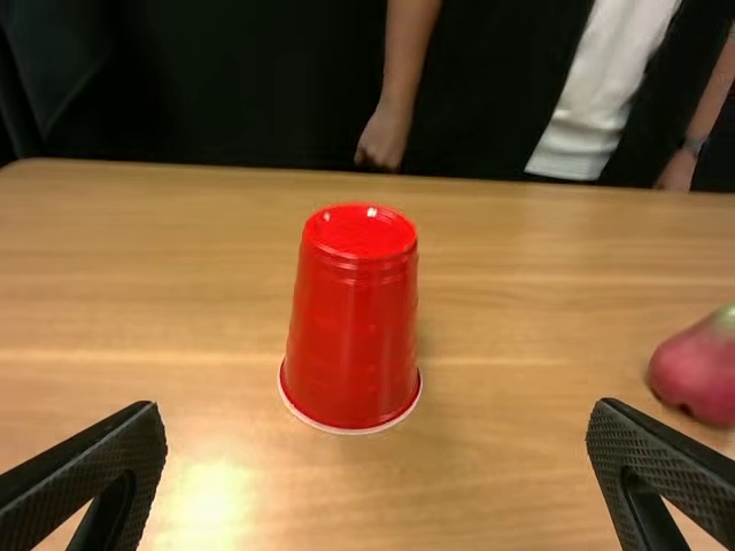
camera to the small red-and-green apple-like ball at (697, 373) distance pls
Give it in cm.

Roughly 28.0 centimeters from the viewpoint.

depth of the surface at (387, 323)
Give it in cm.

Estimated at 24.3 centimeters.

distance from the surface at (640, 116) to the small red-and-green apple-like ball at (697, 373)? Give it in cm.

47.0 centimeters

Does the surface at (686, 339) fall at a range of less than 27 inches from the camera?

Yes.

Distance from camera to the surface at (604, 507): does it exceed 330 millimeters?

No.

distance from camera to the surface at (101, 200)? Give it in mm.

Somewhere near 494 millimeters.

